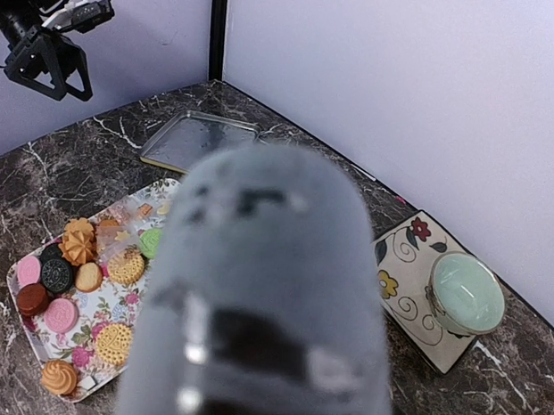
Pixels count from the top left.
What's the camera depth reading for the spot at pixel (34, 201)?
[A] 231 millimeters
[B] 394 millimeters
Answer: B
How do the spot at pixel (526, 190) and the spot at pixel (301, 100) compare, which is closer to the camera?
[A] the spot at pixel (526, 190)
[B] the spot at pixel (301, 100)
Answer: A
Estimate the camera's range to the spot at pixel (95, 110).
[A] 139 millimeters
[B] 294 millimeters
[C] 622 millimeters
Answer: C
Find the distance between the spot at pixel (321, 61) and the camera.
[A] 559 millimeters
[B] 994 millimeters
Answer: A
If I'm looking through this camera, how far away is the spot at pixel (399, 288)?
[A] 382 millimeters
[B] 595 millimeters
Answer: A
